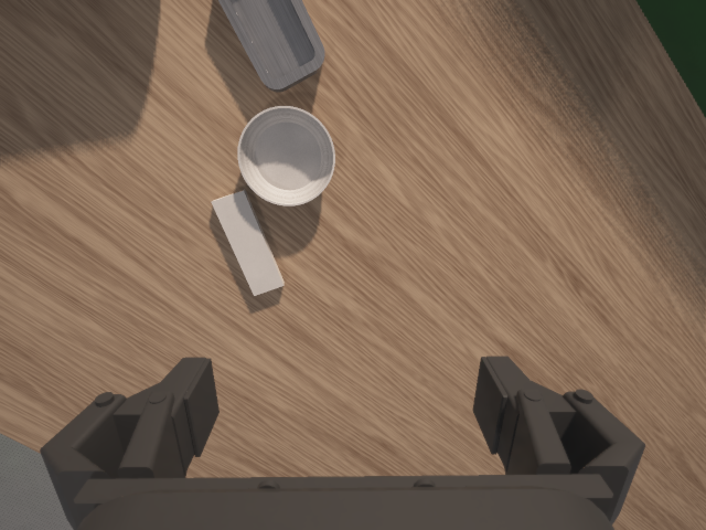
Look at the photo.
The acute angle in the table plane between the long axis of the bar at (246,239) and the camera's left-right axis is 72°.
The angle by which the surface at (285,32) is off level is 0°.
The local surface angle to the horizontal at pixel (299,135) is 0°.
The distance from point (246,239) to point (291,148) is 7 centimeters.
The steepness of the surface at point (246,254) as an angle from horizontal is 0°.
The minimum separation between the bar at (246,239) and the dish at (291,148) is 1 centimeter.
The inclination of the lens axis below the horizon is 71°.
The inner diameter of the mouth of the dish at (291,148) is 6 centimeters.
